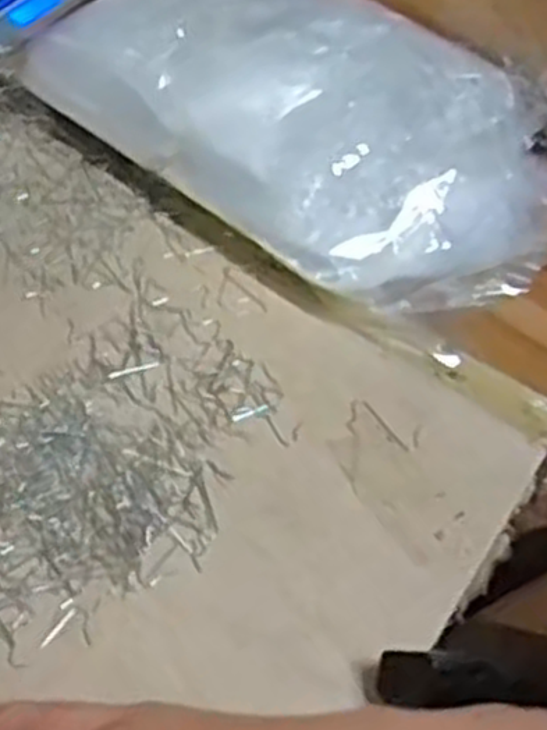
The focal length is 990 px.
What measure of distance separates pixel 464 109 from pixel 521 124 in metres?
0.04

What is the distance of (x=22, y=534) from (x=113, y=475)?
0.05 metres

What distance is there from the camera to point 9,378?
1.513ft

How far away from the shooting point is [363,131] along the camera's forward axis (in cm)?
52.2

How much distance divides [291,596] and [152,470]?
0.08 m

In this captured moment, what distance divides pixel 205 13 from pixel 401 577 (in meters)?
0.34

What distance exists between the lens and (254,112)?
535mm

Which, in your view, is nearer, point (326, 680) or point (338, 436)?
point (326, 680)

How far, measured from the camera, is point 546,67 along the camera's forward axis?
1.940 feet

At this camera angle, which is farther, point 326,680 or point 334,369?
point 334,369

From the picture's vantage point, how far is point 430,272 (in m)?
0.52

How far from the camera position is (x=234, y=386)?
48.5cm

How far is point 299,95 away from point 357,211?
76 millimetres

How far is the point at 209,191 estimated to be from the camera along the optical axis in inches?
20.78

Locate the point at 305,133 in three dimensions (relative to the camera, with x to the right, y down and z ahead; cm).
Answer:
(1.7, -12.4, 52.5)

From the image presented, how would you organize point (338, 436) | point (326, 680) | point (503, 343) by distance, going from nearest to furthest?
point (326, 680) < point (338, 436) < point (503, 343)

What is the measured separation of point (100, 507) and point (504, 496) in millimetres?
189

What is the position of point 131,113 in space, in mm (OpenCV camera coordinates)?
(-81, -143, 547)

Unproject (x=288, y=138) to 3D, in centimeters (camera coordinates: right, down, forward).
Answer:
(0.8, -12.2, 52.7)

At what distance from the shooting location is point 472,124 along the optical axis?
0.56 meters

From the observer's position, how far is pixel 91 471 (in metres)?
0.44

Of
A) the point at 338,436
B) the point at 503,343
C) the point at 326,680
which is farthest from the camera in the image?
the point at 503,343
